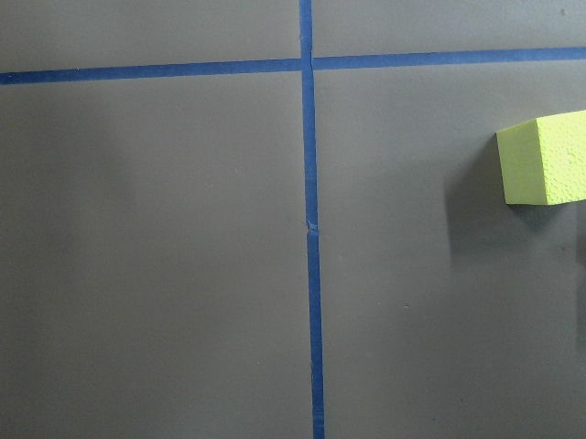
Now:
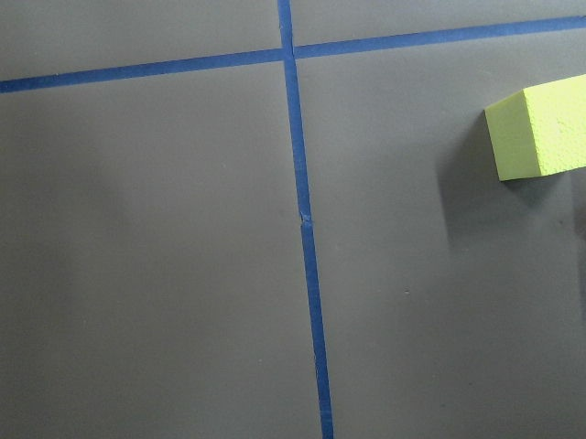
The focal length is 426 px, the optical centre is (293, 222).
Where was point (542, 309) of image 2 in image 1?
[538, 333]
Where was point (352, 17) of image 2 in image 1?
[373, 33]
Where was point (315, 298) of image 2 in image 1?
[316, 306]
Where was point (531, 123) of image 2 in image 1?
[541, 152]
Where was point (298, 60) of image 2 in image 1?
[315, 72]
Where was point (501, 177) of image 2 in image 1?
[507, 201]
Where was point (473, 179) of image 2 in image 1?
[480, 201]
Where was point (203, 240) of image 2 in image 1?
[210, 241]
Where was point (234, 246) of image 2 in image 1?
[240, 250]
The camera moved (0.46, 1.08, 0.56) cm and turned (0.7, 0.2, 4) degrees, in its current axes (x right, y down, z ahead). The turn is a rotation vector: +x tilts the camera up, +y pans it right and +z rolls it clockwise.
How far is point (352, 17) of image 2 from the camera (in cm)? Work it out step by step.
Match in image 1: (373, 33)
Lens distortion: small
With the camera's turn undone = (373, 33) rotated by (-0.7, -0.2, -4) degrees = (358, 34)
Parallax in y = 34 - 17 = 17 px
Pixels from centre = 34 - 222 = -188 px
Depth = (focal length × move down - pixels from centre × move ahead) / parallax = (426 × 1.08 - (-188) × 0.56) / 17 = (460.08 - (-105.28)) / 17 = 565.36 / 17 = 33.3 cm
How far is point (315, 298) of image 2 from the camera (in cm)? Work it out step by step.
Match in image 1: (316, 306)
Lens distortion: small
With the camera's turn undone = (316, 306) rotated by (-0.7, -0.2, -4) degrees = (321, 310)
Parallax in y = 310 - 298 = 12 px
Pixels from centre = 310 - 222 = 88 px
Depth = (focal length × move down - pixels from centre × move ahead) / parallax = (426 × 1.08 - 88 × 0.56) / 12 = (460.08 - 49.28) / 12 = 410.8 / 12 = 34.2 cm
